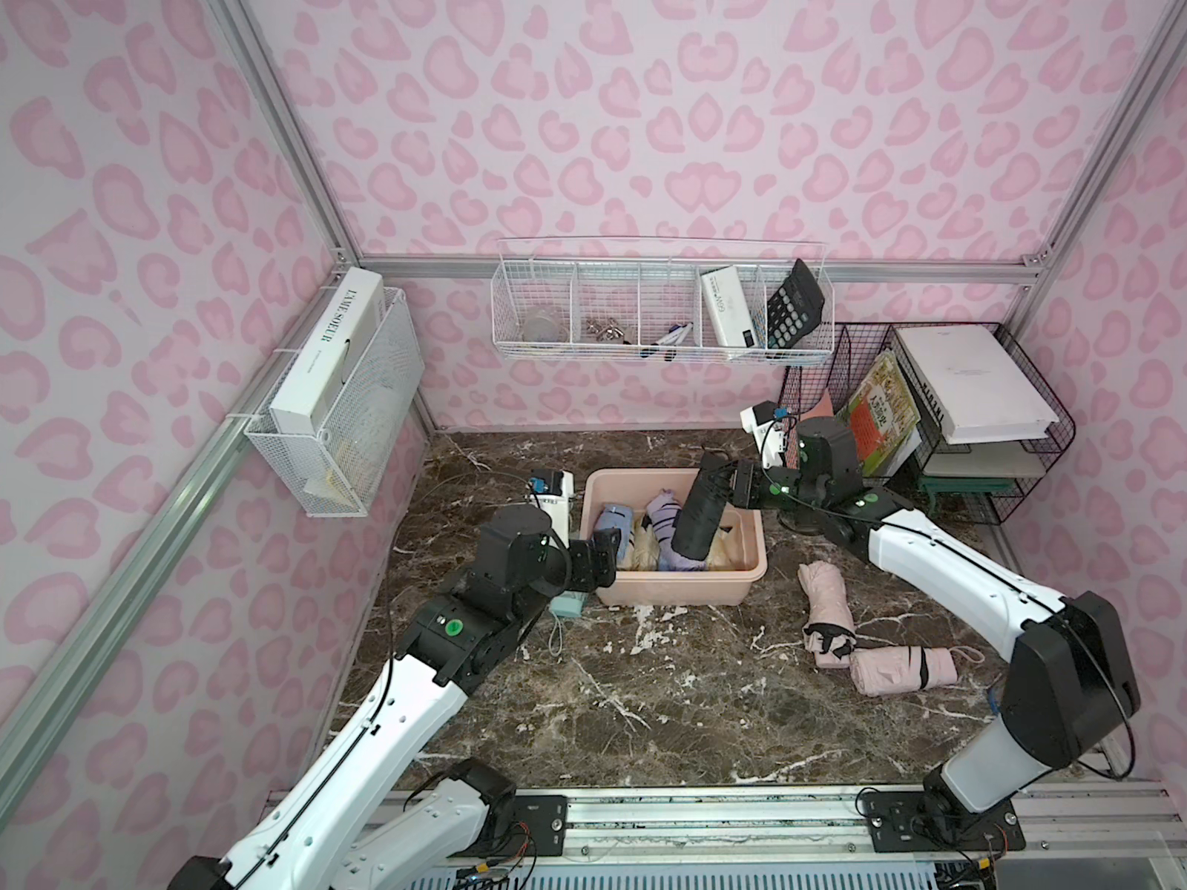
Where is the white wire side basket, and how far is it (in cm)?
(331, 440), 70.9 cm
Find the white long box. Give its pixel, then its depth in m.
(316, 380), 0.687 m
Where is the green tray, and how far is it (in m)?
(948, 469), 0.941 m
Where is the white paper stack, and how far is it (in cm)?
(973, 388), 95.3 cm
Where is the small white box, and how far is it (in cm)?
(727, 306), 93.1 cm
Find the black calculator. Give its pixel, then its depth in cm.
(790, 312), 93.9 cm
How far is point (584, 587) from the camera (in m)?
0.644
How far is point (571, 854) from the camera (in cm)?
73.8
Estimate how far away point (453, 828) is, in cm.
59.0
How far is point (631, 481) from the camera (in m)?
0.946
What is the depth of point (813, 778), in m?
0.791
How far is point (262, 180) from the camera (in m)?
0.778
